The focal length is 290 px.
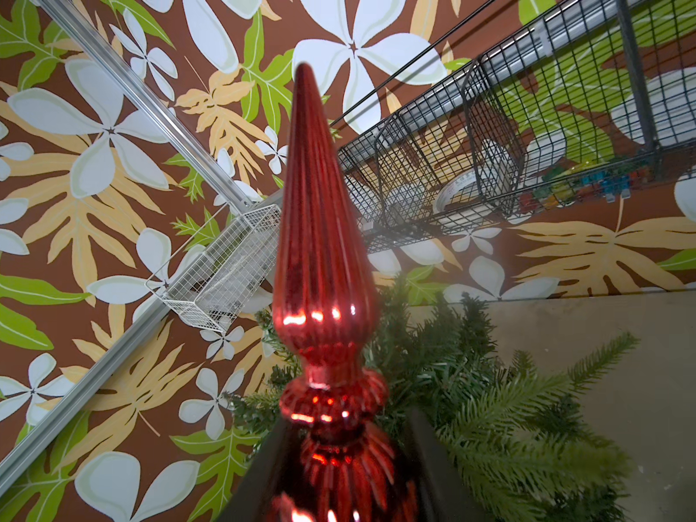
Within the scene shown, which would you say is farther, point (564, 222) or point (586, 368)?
point (564, 222)

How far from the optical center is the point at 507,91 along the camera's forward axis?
343 mm

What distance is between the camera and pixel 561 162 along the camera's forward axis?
1.239 ft

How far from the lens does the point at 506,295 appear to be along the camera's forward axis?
586 millimetres

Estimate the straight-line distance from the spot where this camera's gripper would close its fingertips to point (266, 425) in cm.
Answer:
10.8

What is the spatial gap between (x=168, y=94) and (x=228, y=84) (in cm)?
19.2

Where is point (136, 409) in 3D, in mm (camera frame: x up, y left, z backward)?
(-268, 408, -564)

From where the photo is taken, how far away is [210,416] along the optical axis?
650 mm

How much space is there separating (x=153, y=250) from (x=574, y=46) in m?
0.742

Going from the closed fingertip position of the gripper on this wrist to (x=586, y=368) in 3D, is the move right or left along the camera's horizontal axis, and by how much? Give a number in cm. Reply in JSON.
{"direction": "right", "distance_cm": 20.1}

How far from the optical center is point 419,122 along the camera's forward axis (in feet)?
1.275

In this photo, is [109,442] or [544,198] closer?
[544,198]

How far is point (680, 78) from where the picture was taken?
0.281 meters

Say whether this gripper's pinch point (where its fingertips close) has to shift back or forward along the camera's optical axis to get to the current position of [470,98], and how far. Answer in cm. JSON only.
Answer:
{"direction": "forward", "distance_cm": 25.5}

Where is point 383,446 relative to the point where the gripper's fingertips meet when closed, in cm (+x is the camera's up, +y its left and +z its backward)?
(0.6, -0.9, 2.0)

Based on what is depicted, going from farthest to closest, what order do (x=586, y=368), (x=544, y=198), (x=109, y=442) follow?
(x=109, y=442) > (x=544, y=198) > (x=586, y=368)

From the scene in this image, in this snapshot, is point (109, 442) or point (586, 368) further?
point (109, 442)

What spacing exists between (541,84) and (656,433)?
39.1 cm

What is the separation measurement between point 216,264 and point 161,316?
151mm

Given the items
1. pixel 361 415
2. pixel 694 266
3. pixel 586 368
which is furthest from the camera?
pixel 694 266

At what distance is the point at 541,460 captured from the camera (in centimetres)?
13.9

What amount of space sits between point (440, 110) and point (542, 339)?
1.237 ft

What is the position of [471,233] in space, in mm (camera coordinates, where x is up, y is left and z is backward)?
(46, -222, -525)

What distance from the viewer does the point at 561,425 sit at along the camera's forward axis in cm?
22.3

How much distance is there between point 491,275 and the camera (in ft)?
1.872

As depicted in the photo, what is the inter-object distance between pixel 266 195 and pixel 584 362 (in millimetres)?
650

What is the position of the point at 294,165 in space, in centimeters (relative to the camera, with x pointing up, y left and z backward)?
(2.4, 1.4, -7.9)
